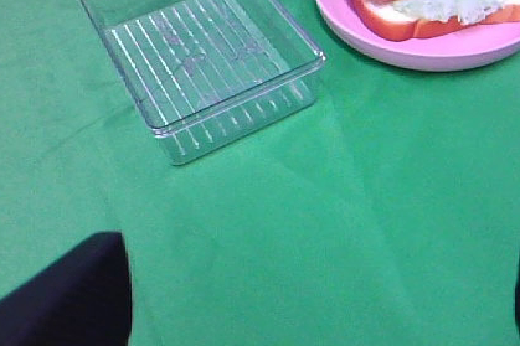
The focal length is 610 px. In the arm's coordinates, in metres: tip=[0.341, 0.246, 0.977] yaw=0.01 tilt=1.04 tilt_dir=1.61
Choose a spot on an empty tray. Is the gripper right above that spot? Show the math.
Empty tray: at (195, 51)
Going straight down, the gripper lands: below the picture
Gap right in the picture ≈ -0.112 m
Gap up in the picture ≈ 0.309 m
Picture right, in the arm's axes = (cos(yaw), sin(yaw)) = (cos(0.01), sin(0.01)) = (1.000, 0.010)
Picture up, in the arm's axes = (-sin(yaw), cos(yaw)) = (-0.010, 1.000)
Move = gap right * picture right + gap up * picture up = -0.112 * (1.000, 0.010) + 0.309 * (-0.010, 1.000) = (-0.115, 0.308) m
New position = tip + move = (0.341, 0.246) + (-0.115, 0.308) = (0.226, 0.554) m
Length of the move = sqrt((-0.115)^2 + 0.308^2) = 0.329 m
Lined up (within 0.02 m)? 0.329 >= 0.02, so no
